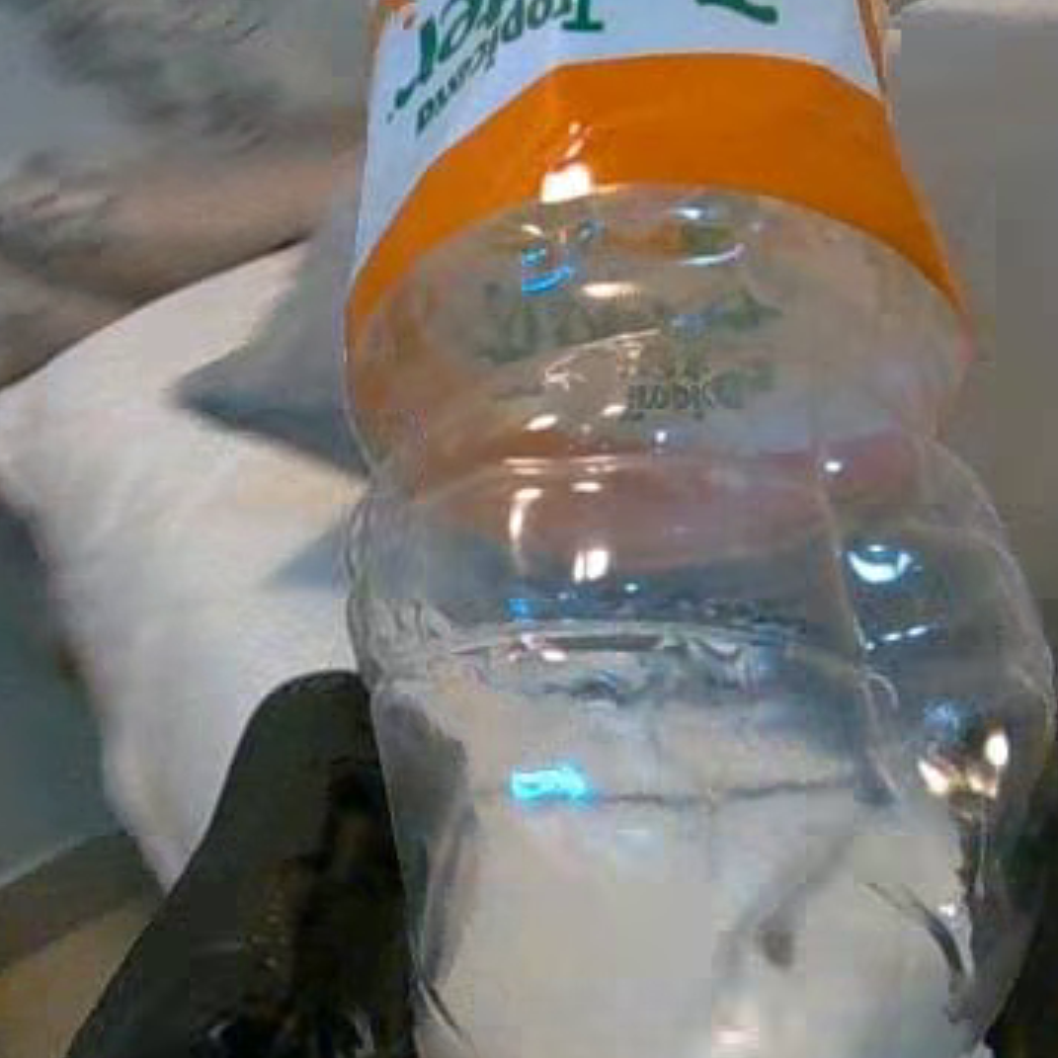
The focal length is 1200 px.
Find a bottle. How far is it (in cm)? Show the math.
Location: (697, 638)
Opposite edges: (357, 648), (1042, 640)
Size in the image = √((1042 - 357)² + (648 - 640)²) = 685 px
Physical size ≈ 4.6 cm
Distance from the camera = focal length · physical size / size in the image = 1200 · 4.6 / 685 = 8.1 cm
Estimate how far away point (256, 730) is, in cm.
8.3
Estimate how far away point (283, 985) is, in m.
0.062
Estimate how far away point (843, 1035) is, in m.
0.074
